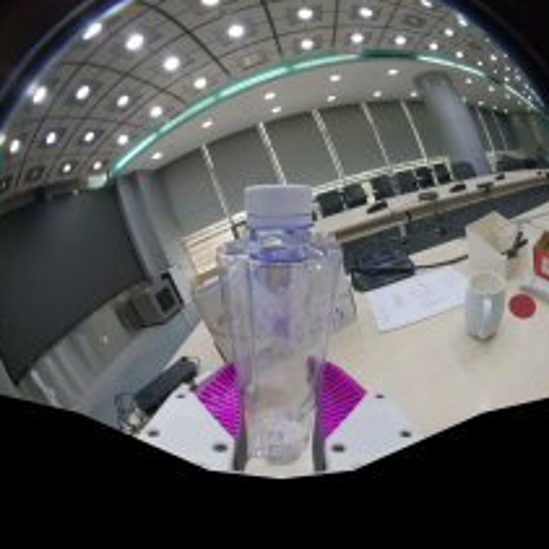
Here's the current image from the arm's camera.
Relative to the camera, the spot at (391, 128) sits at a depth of 444.9 cm.
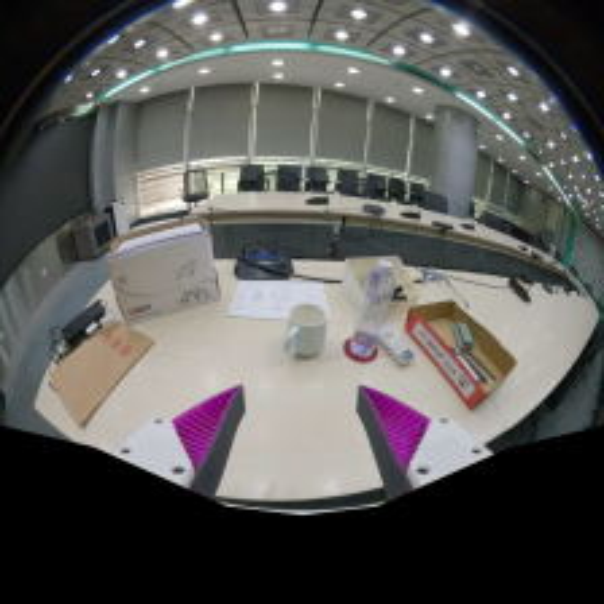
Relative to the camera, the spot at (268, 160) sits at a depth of 449.6 cm.
